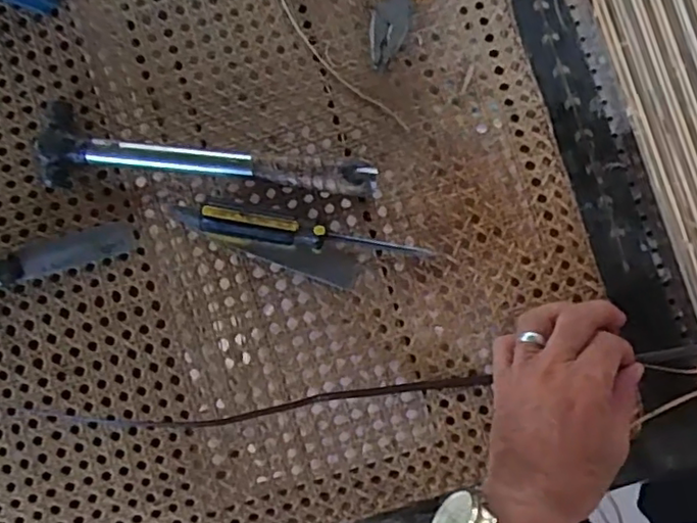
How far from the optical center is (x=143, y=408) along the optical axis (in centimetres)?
44.8

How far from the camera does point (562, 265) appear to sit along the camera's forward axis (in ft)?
1.511

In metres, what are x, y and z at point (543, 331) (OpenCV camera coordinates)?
(0.129, 0.046, 0.423)

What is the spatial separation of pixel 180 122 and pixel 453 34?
21.2 cm

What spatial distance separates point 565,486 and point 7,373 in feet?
1.249

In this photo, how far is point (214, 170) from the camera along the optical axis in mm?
450

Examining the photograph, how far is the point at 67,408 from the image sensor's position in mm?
450

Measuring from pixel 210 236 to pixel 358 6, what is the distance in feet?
0.663

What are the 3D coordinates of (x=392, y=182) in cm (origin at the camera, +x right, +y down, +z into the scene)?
(3.2, -5.8, 46.6)

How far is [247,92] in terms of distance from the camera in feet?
1.541

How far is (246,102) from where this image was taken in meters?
0.469

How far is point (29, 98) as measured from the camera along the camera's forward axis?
0.465 meters

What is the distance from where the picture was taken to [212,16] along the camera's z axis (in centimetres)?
47.1

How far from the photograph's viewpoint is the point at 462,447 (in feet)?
1.477

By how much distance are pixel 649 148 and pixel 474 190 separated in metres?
0.132

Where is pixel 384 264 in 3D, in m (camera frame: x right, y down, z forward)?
(0.026, 0.002, 0.460)

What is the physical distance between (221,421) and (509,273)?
23.0 cm

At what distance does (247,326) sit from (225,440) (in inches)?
3.21
